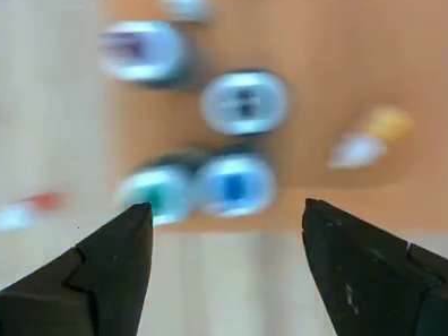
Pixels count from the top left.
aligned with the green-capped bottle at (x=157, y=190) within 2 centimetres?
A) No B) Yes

A) No

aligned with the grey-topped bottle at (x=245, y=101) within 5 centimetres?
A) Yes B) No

A) Yes

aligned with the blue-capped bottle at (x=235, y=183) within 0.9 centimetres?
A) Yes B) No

B) No

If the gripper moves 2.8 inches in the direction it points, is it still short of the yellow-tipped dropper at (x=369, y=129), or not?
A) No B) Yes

B) Yes

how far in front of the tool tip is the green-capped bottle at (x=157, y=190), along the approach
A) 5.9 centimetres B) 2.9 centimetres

A) 5.9 centimetres

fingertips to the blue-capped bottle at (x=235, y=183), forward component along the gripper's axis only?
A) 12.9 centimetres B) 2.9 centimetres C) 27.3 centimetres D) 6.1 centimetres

D) 6.1 centimetres

